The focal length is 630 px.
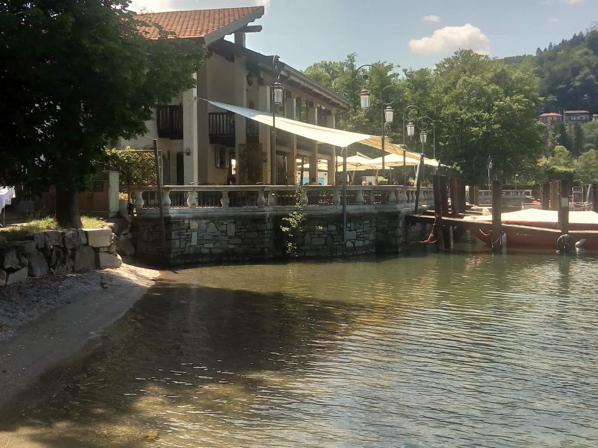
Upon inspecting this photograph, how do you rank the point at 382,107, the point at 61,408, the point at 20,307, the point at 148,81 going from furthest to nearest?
the point at 382,107
the point at 148,81
the point at 20,307
the point at 61,408

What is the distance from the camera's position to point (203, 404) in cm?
695

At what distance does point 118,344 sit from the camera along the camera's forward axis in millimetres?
9545

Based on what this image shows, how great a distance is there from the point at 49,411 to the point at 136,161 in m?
13.7

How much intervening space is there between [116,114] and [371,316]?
613 cm

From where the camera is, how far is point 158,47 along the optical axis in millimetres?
13398

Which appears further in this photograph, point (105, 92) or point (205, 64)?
point (205, 64)

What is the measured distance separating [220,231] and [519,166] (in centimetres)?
4459

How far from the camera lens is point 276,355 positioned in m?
9.05

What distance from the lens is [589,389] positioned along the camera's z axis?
754 centimetres

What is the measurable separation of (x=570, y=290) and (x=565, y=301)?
5.03 feet

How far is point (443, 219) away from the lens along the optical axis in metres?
24.7

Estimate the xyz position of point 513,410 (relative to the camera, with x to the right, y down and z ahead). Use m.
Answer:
(2.35, 2.04, 6.89)

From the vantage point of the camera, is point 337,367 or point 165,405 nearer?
point 165,405

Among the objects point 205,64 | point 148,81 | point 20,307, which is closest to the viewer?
point 20,307

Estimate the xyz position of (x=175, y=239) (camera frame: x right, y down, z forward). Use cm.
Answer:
(-368, 46, 1876)

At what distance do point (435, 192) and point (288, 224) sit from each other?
23.8 ft

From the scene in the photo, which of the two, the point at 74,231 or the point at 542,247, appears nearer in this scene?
the point at 74,231

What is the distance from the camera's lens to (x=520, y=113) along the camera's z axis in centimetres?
5545

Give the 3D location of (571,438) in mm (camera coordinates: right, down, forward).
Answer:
(2669, 2096, 6136)

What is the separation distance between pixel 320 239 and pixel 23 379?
1451 centimetres

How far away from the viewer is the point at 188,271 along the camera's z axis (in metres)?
17.9

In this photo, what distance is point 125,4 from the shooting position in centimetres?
1266
